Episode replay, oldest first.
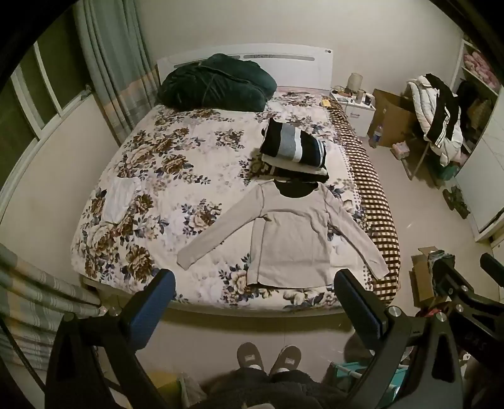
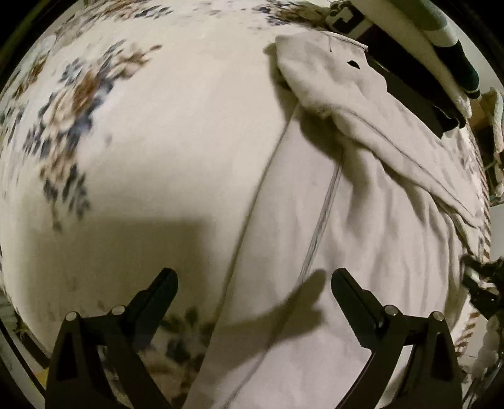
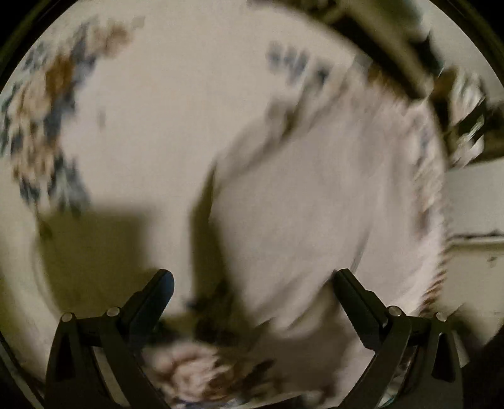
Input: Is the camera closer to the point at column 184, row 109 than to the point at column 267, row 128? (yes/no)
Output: Yes
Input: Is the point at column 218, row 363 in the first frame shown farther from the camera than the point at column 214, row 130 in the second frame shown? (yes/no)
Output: Yes
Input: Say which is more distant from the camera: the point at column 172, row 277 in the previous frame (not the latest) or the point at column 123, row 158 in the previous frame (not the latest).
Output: The point at column 123, row 158 in the previous frame (not the latest)
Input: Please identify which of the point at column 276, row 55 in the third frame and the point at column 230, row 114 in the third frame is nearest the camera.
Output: The point at column 230, row 114 in the third frame
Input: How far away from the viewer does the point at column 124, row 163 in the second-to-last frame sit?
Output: 0.12 meters
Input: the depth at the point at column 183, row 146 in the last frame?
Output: 0.11 meters
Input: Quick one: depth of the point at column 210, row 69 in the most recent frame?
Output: 0.12 meters
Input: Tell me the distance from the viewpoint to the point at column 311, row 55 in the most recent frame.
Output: 0.16 meters
